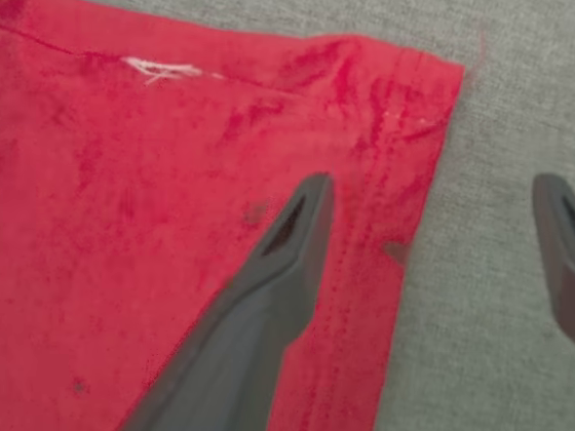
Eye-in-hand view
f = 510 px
How far back is the point at (321, 147) relative to the point at (290, 256), as seen by the camera?

About 4.9 cm

What distance is the point at (35, 26) from the camera at?

About 14.9 cm

distance camera the point at (373, 331)

About 13.4 cm

I'd like to know the distance between the point at (261, 80) and the point at (35, 26).

About 6.1 cm

At what distance from the camera does the point at (497, 4) appear?

About 13.9 cm

Find out if the point at (261, 80) is farther than 8 cm from the camera

Yes

For the log: distance between the point at (321, 147) and the point at (290, 256)?

About 5.6 cm

What's the distance from my viewpoint to the point at (378, 77)?

About 13.4 cm

